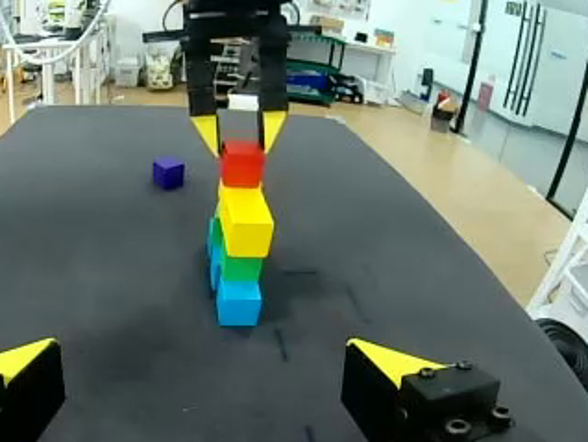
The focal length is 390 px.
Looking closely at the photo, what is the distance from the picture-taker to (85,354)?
239 millimetres

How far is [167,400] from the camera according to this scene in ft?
0.747

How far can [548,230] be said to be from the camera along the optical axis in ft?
8.100

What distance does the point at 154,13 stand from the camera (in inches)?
139.08

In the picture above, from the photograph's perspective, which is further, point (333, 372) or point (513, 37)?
point (513, 37)

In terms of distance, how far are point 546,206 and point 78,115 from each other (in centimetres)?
345.4

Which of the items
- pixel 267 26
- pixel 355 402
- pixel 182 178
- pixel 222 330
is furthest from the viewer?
pixel 182 178

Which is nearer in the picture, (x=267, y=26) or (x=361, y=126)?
(x=267, y=26)

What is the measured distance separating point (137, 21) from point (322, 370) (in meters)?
4.249

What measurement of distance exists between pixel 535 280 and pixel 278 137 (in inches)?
74.62

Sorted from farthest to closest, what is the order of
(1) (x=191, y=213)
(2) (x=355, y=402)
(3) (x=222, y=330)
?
(1) (x=191, y=213) > (3) (x=222, y=330) > (2) (x=355, y=402)

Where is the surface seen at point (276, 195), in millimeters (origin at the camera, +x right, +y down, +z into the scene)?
(-23, -33, 506)

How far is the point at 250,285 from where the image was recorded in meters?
0.300

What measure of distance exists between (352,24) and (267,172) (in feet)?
14.399

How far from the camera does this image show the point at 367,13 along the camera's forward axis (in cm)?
421.0

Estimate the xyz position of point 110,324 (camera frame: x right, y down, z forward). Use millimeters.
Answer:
(-138, 82, 269)

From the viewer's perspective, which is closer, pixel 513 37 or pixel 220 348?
pixel 220 348

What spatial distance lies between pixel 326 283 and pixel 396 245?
0.129 metres

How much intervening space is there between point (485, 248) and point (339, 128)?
5.405 ft

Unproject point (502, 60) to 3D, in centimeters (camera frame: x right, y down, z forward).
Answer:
(233.0, -166.3, 354.4)

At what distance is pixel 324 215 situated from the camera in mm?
486

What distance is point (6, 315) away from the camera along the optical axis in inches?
9.51

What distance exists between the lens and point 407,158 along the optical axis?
10.026 feet
